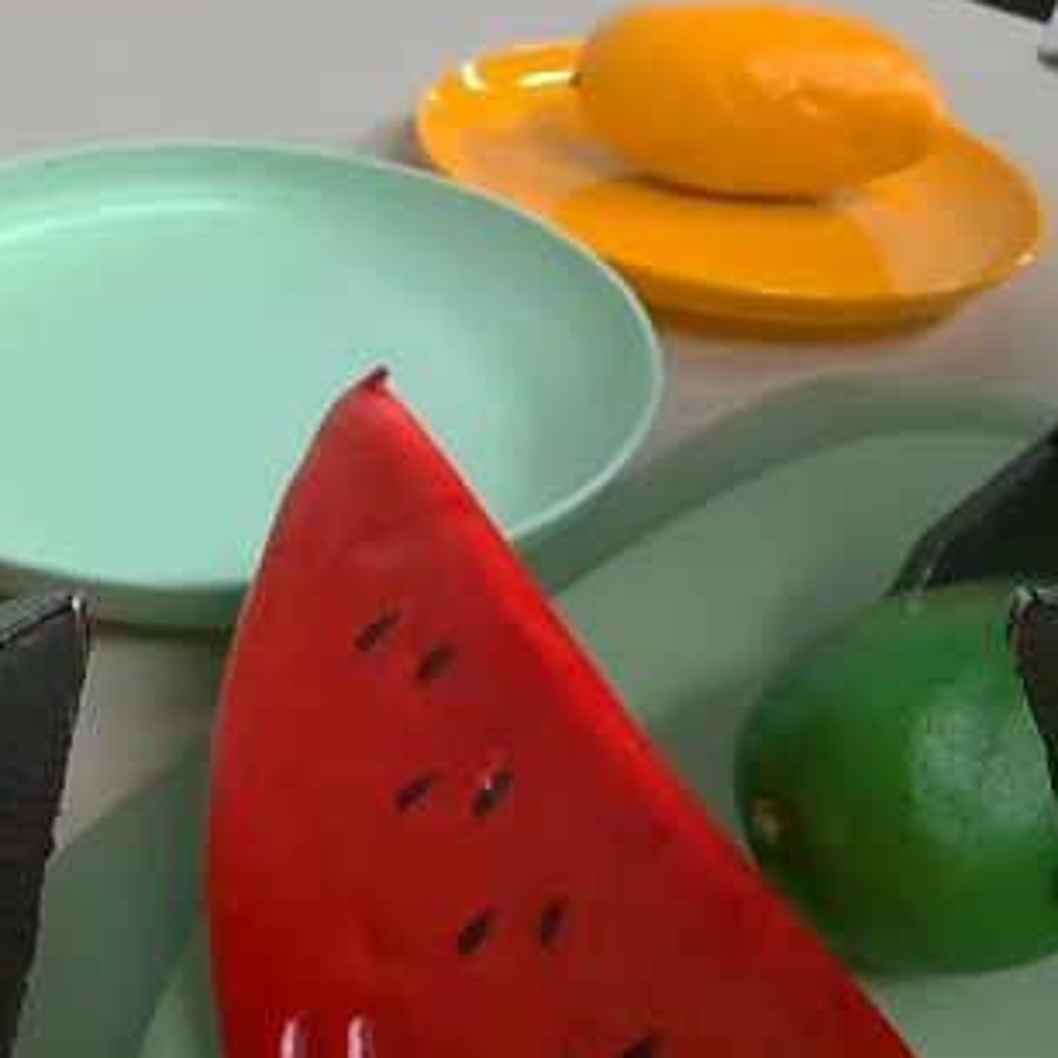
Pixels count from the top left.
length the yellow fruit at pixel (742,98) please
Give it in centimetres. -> 10.9 centimeters
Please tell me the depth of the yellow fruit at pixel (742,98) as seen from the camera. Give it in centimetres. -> 40.7 centimeters
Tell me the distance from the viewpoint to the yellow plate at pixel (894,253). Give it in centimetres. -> 40.7 centimeters
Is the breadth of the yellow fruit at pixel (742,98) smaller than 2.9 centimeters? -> no
